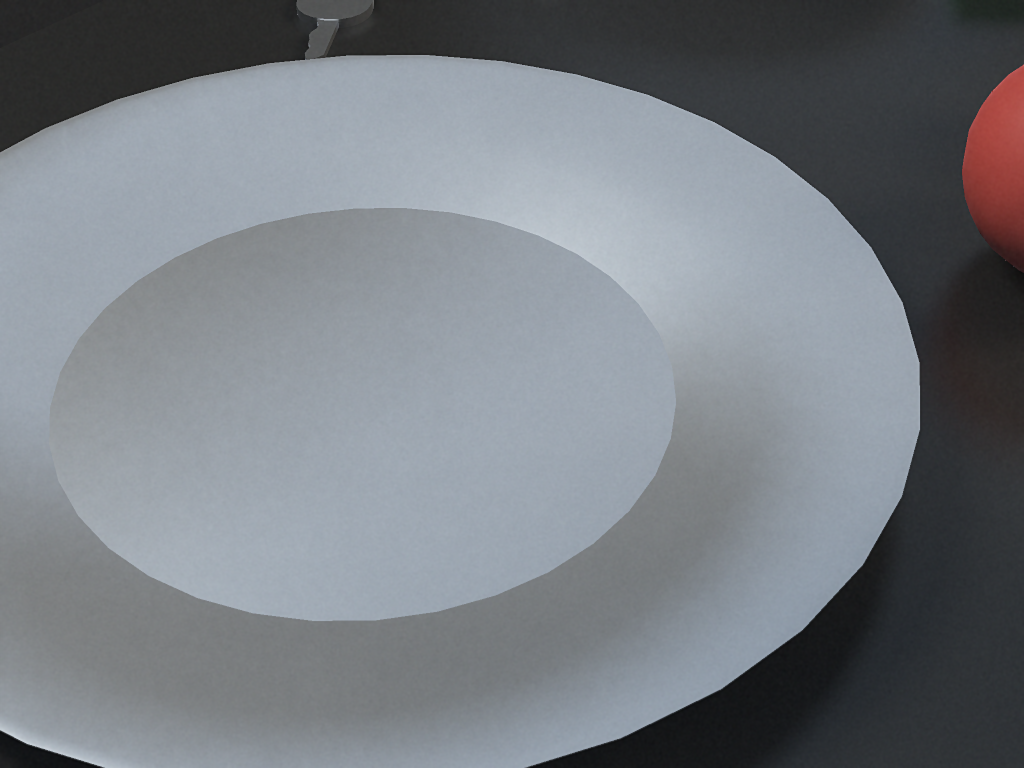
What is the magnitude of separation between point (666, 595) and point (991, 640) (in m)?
0.067

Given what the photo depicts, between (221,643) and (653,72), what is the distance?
0.249 m

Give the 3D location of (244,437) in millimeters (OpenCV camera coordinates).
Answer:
(-60, 12, 399)

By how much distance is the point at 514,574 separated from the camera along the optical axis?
14.43 inches

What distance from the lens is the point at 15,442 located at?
1.295 ft

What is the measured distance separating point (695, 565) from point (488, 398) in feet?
0.243

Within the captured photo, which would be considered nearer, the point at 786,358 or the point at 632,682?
the point at 632,682

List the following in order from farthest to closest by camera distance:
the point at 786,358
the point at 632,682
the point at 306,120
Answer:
the point at 306,120
the point at 786,358
the point at 632,682

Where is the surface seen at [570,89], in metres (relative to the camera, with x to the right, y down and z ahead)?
(0.016, -0.081, 0.484)

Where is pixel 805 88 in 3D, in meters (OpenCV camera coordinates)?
(0.086, -0.087, 0.518)

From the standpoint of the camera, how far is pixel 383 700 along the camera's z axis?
1.085 ft

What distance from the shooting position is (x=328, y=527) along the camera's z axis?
1.238ft

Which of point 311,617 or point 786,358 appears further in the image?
point 786,358

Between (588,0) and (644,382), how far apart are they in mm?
190

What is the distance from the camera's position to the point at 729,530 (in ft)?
1.199

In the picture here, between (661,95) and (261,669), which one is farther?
(661,95)

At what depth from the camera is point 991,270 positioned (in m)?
0.451

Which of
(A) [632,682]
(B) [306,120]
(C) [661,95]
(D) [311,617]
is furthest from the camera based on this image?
(C) [661,95]

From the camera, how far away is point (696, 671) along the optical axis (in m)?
0.329

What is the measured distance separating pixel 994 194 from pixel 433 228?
0.141m

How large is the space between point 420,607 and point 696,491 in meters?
0.065

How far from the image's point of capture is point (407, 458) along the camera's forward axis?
393 millimetres

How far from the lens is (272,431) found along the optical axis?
15.76 inches
